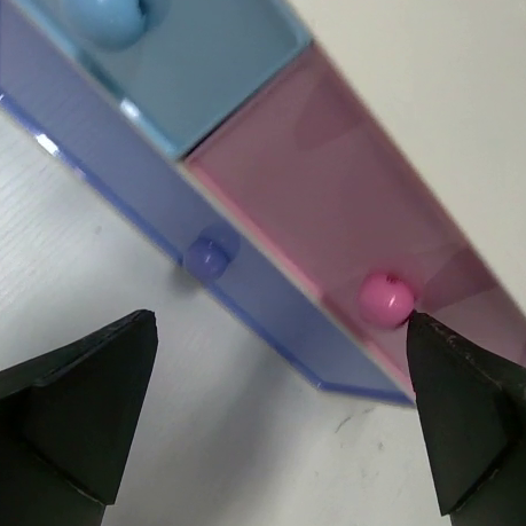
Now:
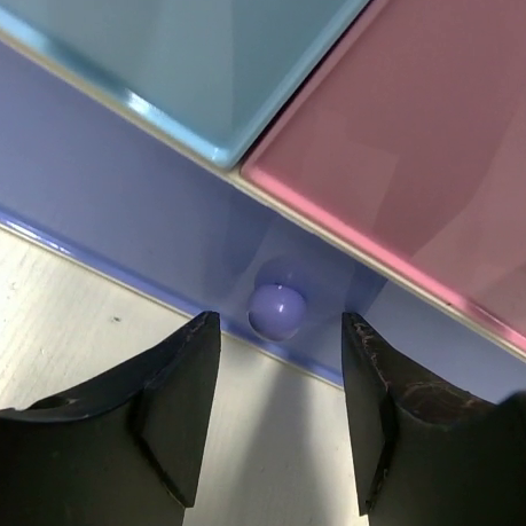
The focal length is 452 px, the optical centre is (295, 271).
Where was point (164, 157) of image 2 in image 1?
[139, 141]
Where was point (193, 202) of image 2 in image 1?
[156, 172]
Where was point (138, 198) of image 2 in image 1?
[124, 157]
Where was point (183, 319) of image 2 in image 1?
[147, 244]
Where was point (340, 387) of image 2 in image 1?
[252, 332]
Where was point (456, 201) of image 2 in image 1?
[301, 228]
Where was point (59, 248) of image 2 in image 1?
[74, 169]
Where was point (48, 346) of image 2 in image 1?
[45, 234]
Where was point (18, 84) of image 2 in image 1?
[59, 71]
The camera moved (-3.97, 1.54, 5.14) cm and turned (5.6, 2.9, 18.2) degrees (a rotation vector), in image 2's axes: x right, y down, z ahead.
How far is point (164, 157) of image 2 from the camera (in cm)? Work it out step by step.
Same point in image 1: (139, 141)
Lens distortion: small
With the camera's turn undone = (139, 141) rotated by (-5.6, -2.9, -18.2) degrees = (90, 243)
Shift in y = 243 - 157 = 86 px
Pixels from centre = 243 - 271 = -28 px
Depth = (focal length * move down - pixels from centre * move ahead) / shift = (452 * 1.54 - (-28) * 5.14) / 86 = (696.08 - (-143.92)) / 86 = 840 / 86 = 9.8 cm
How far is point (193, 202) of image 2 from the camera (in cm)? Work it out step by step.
Same point in image 1: (156, 172)
Lens distortion: small
With the camera's turn undone = (156, 172) rotated by (-5.6, -2.9, -18.2) degrees = (115, 267)
Shift in x = 115 - 193 = -78 px
Pixels from centre = 115 - 295 = -180 px
Depth = (focal length * move right - pixels from centre * move ahead) / shift = (452 * (-3.97) - (-180) * 5.14) / (-78) = (-1794.44 - (-925.2)) / (-78) = -869.24 / (-78) = 11.1 cm
